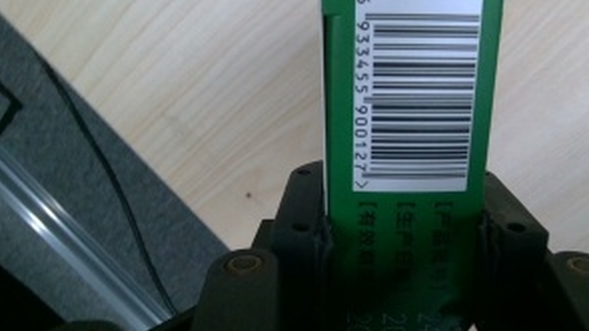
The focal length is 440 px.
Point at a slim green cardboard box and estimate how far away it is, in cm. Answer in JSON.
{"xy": [412, 26], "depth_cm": 7.3}
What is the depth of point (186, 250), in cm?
99.6
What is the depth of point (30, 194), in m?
0.98
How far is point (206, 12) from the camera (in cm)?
23.4
